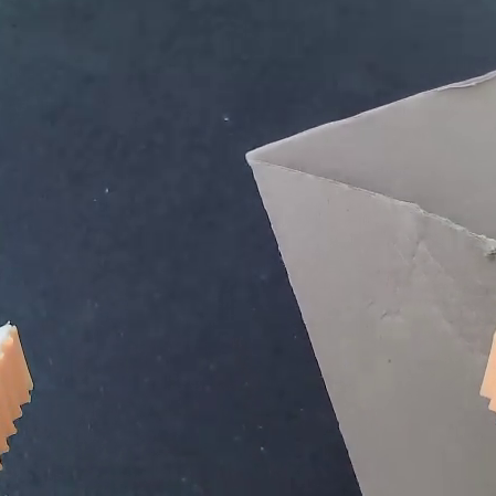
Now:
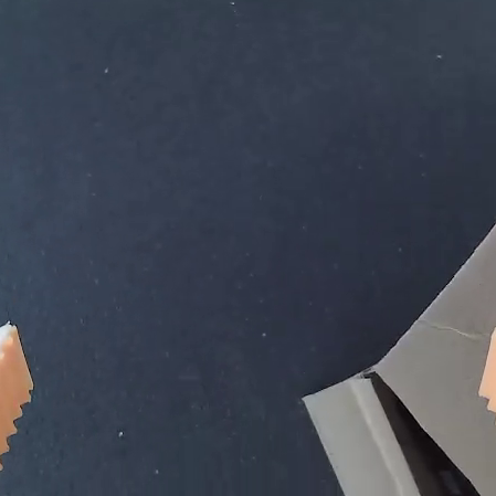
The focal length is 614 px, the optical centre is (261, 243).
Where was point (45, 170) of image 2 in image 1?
[52, 290]
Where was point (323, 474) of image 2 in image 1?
out of view
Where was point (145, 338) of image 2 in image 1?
[151, 451]
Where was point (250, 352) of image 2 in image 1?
[249, 463]
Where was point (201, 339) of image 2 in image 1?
[203, 452]
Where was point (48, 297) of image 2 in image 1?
[59, 411]
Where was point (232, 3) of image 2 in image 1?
[227, 123]
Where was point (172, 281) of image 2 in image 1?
[175, 399]
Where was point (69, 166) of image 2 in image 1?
[74, 287]
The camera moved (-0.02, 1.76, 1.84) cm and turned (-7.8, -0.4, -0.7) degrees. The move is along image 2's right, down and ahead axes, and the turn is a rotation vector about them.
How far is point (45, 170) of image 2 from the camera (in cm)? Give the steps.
In image 1: (52, 290)
Lens distortion: too large to triangulate
Depth by eye ~ 27.7 cm
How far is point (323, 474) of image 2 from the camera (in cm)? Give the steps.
In image 1: out of view, so can't triangulate
Depth by eye ~ 24.5 cm
